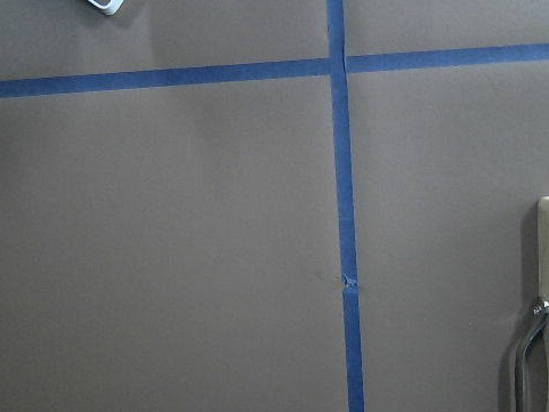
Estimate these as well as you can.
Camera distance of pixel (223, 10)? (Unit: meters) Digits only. 0.312
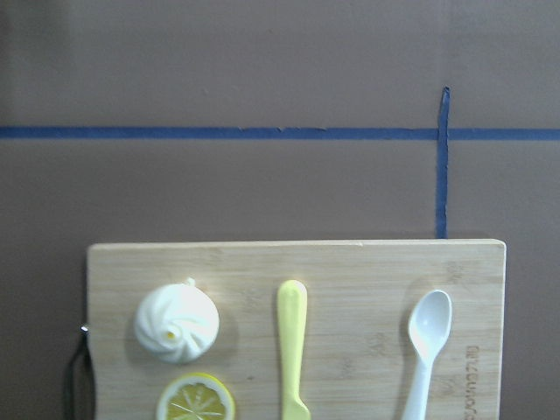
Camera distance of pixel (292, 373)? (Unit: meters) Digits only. 0.316
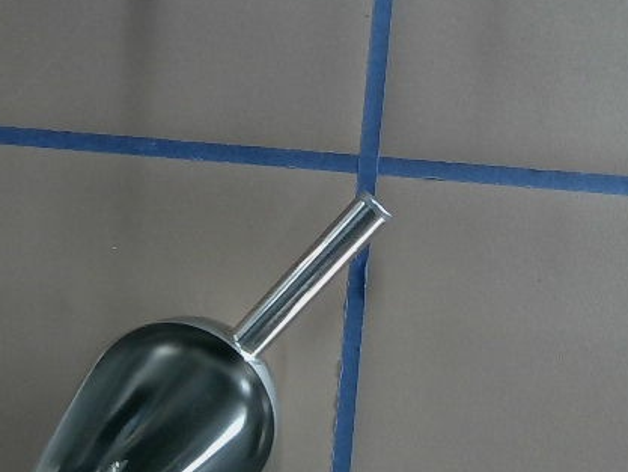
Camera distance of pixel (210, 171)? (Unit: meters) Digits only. 0.379
